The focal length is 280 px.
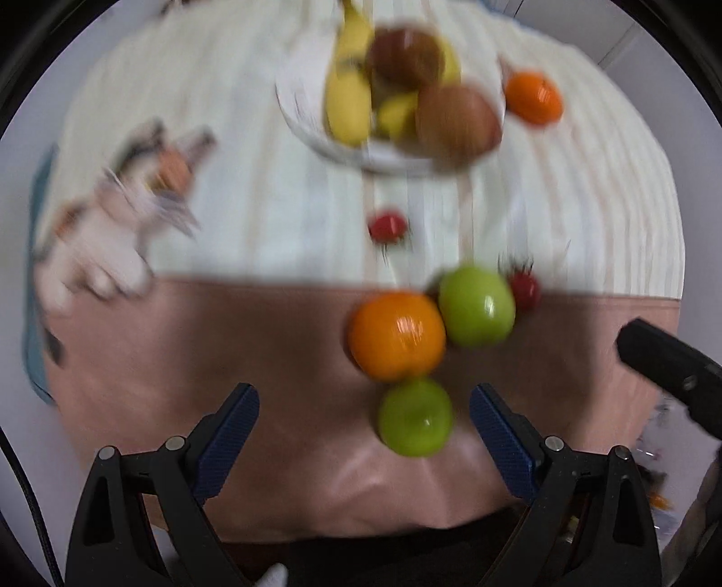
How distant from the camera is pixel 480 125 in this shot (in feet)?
0.511

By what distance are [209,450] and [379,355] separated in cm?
12.0

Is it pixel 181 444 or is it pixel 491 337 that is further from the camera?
pixel 491 337

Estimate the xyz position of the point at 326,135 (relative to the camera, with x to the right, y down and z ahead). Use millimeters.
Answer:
(-24, -131, 188)

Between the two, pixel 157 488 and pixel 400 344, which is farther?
pixel 400 344

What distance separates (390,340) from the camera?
6.68 inches

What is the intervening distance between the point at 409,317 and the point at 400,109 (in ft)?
0.520

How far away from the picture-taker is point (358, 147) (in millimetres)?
188

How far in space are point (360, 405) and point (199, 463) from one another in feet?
0.463

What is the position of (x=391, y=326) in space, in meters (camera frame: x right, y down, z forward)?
(0.021, 0.014, 0.170)

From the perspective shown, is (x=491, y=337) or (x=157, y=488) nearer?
(x=157, y=488)

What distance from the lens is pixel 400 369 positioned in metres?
0.173

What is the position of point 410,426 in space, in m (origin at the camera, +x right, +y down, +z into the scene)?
(0.034, 0.078, 0.164)

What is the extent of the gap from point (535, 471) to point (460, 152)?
0.647 feet

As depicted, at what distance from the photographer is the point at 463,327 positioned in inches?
6.90

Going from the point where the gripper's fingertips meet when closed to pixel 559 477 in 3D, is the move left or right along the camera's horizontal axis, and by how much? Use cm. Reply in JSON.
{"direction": "right", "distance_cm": 5.5}

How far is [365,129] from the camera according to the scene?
183mm

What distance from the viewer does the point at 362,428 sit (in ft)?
0.621

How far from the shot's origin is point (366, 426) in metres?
0.190

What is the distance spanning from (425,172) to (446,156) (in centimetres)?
2.2

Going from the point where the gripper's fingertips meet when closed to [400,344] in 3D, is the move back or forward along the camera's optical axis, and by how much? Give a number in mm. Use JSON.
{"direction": "forward", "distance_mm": 39}

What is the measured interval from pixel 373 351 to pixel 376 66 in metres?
0.217

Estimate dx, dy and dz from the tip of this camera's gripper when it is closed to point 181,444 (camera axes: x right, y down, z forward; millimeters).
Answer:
(-54, 8, -65)

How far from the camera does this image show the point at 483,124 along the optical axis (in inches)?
6.12

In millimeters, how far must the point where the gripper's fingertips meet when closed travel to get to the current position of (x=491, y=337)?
100
